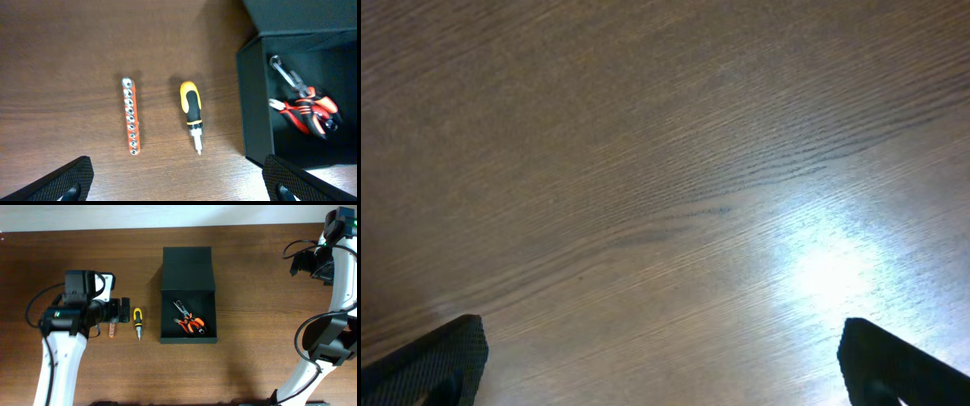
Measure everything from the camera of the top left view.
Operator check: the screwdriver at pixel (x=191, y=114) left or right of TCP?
right
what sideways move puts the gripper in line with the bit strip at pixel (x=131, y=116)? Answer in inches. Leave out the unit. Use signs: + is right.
-2.9
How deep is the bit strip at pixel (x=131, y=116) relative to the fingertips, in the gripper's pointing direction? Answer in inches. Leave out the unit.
6.8
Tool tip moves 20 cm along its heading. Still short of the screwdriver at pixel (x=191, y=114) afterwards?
No.
